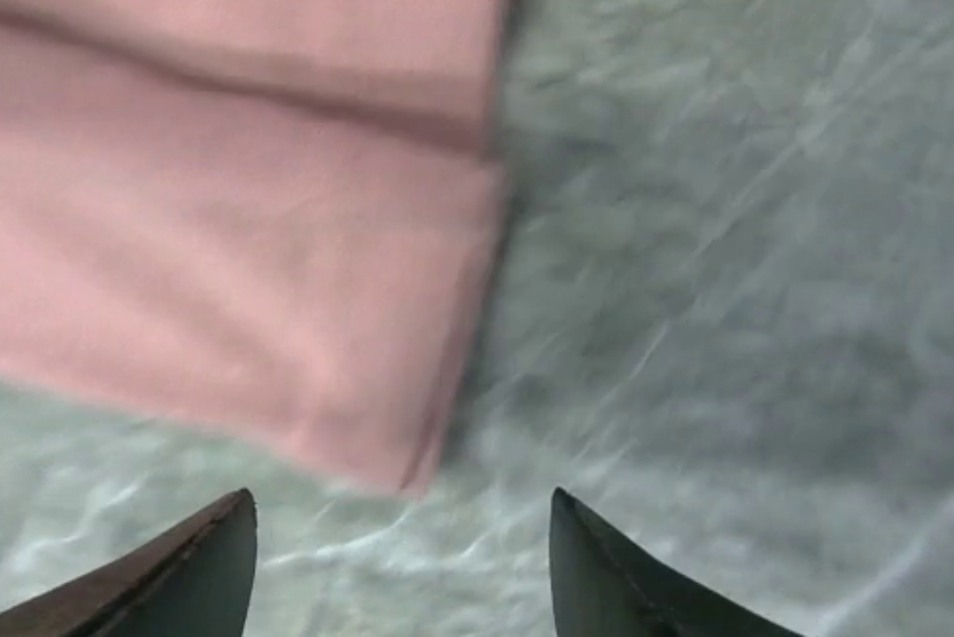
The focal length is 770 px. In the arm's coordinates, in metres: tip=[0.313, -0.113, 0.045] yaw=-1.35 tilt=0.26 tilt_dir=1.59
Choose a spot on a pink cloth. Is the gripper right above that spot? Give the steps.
Pink cloth: at (36, 205)
Going straight down, the gripper lands at: (433, 413)
Error right in the picture ≈ -0.079 m
Error up in the picture ≈ 0.042 m
Picture right, in the arm's axes = (cos(yaw), sin(yaw)) = (cos(-1.35), sin(-1.35)) = (0.219, -0.976)
Picture up, in the arm's axes = (-sin(yaw), cos(yaw)) = (0.976, 0.219)
Move = error right × picture right + error up × picture up = -0.079 × (0.219, -0.976) + 0.042 × (0.976, 0.219) = (0.024, 0.086) m
New position = tip + move = (0.313, -0.113) + (0.024, 0.086) = (0.337, -0.027) m
Length of the move = √(0.024² + 0.086²) = 0.089 m
Lined up (within 0.02 m)? 0.089 ≥ 0.02, so no
